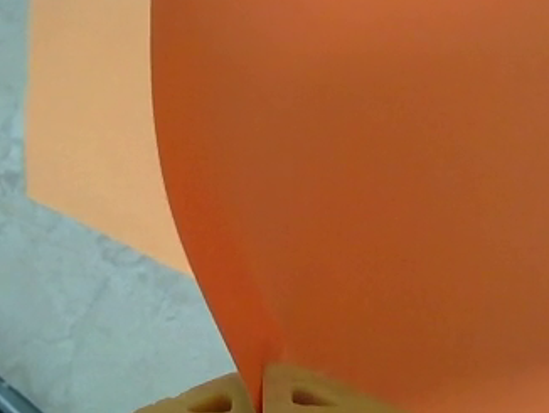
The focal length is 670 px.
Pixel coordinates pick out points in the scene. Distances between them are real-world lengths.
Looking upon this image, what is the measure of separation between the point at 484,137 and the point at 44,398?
34.9 cm

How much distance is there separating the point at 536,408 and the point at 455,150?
0.069m

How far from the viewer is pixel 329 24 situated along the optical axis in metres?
0.166

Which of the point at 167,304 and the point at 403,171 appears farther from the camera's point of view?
the point at 167,304

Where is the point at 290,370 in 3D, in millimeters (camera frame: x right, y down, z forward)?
(2, 22, 91)

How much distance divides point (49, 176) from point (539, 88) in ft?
0.957

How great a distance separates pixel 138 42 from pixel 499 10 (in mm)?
194

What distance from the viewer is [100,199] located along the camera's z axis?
0.350m

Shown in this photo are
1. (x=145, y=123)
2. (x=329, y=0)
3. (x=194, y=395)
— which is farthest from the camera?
(x=145, y=123)

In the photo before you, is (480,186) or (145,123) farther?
(145,123)

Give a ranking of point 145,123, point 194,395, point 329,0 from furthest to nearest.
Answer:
point 145,123
point 329,0
point 194,395

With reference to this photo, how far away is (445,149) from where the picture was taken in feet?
0.562

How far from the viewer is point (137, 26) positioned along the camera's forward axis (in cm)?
31.2

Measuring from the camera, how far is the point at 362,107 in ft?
0.551

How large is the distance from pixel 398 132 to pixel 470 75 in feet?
0.077

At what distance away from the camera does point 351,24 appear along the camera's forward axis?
166 mm

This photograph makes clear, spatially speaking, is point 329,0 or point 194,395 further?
point 329,0

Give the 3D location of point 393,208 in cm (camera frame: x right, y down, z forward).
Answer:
(3.0, 0.0, 17.0)

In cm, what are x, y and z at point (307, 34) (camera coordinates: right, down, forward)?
(0.8, -4.3, 16.5)

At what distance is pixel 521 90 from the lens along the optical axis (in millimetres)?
168

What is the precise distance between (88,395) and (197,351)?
108mm

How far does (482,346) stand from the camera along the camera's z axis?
0.568 ft

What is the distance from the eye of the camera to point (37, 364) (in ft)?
1.390
